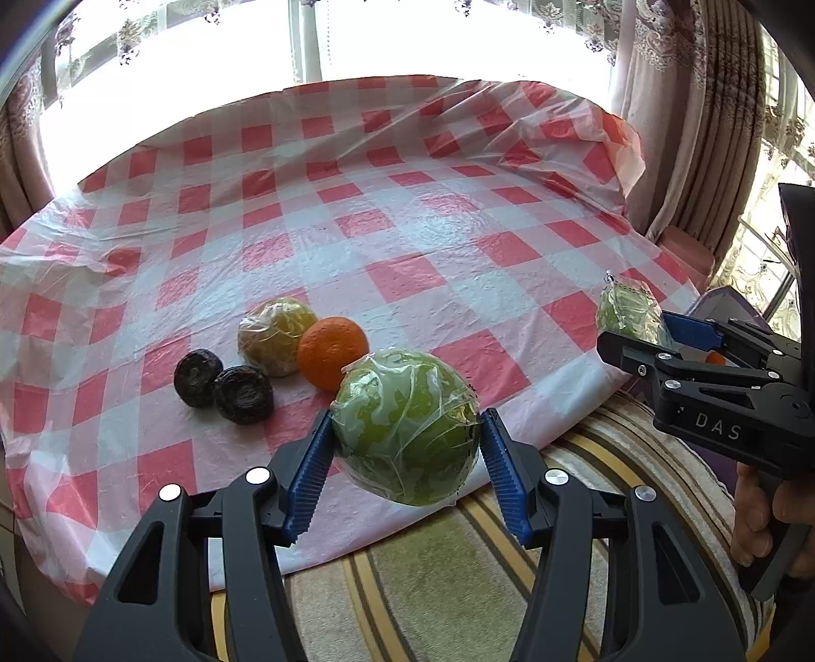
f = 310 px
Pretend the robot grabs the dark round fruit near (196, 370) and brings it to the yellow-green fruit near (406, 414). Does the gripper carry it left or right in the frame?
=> right
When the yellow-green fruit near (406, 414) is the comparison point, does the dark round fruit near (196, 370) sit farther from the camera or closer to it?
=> farther
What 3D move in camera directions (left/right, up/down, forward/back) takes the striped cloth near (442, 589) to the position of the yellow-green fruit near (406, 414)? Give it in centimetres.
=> 1.7 centimeters left, 9.4 centimeters up and 1.6 centimeters back
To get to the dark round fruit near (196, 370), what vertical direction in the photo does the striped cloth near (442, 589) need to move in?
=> up
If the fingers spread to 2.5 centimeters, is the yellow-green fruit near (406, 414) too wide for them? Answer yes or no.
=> yes
